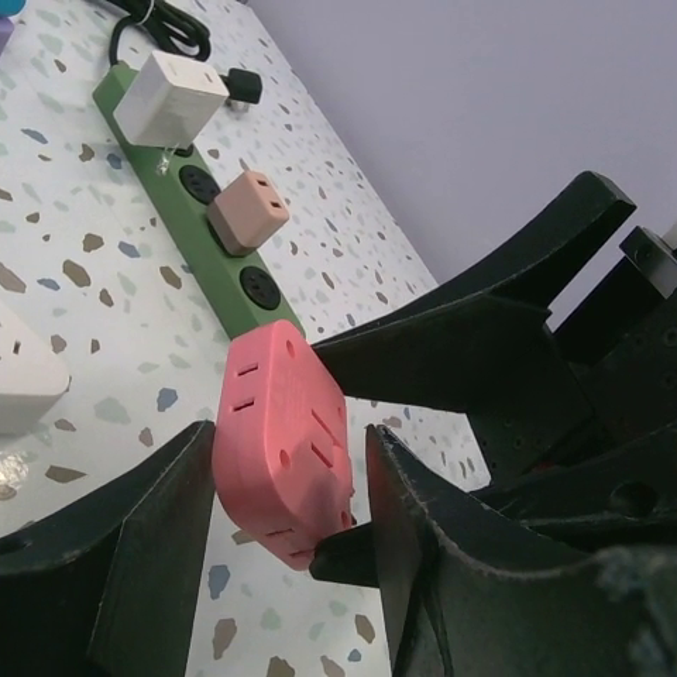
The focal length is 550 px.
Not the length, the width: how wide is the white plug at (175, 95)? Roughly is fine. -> 5 cm
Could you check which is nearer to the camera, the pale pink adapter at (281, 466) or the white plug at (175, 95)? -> the pale pink adapter
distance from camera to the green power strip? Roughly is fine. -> 38 cm
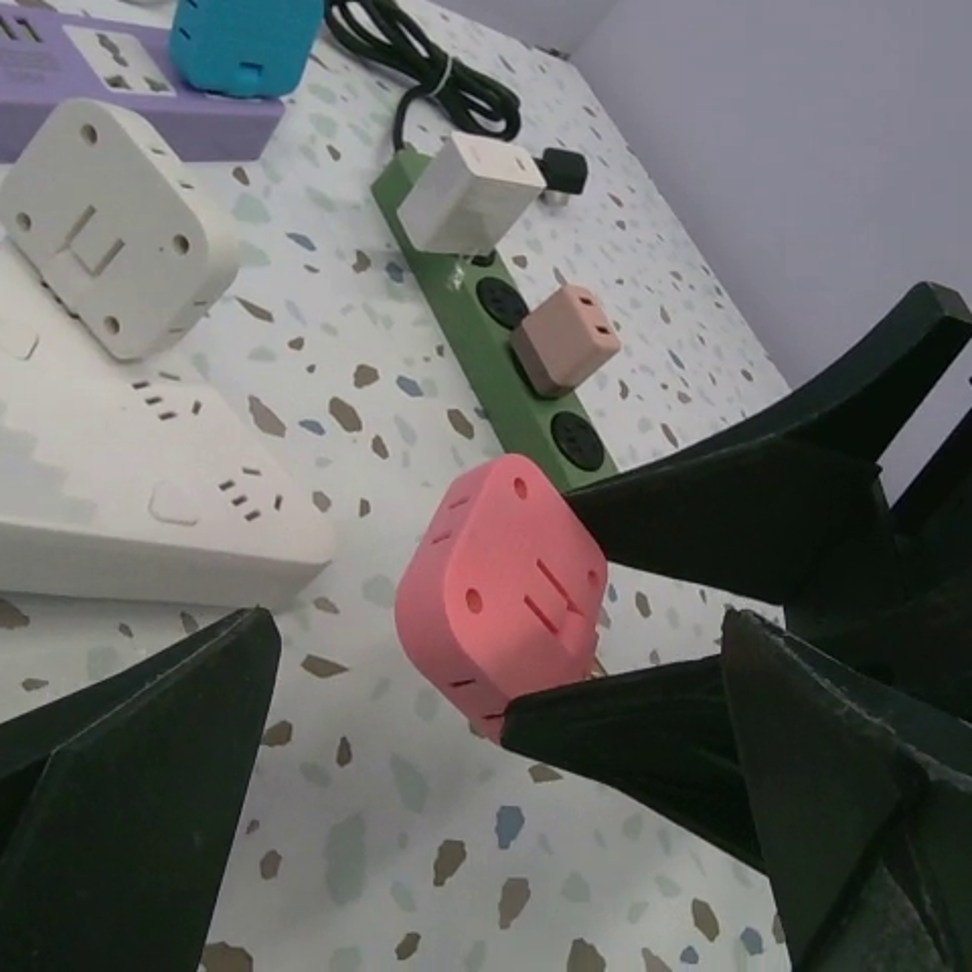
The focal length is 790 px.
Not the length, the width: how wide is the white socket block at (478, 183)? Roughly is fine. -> 7 cm
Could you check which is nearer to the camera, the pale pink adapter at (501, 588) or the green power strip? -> the pale pink adapter
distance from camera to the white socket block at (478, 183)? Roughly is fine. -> 38 cm
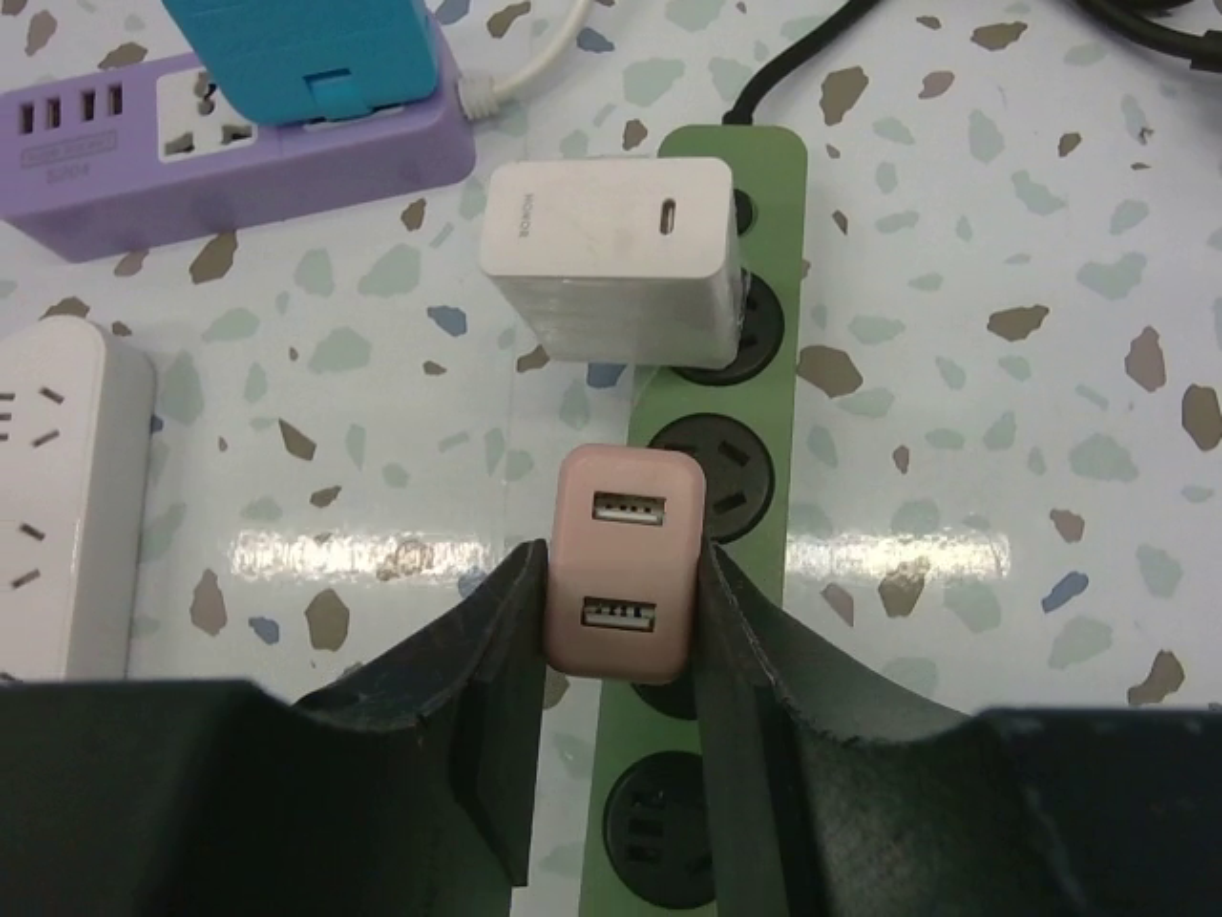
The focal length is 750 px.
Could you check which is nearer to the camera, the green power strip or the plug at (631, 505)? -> the plug
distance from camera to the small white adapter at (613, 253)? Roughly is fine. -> 16 cm
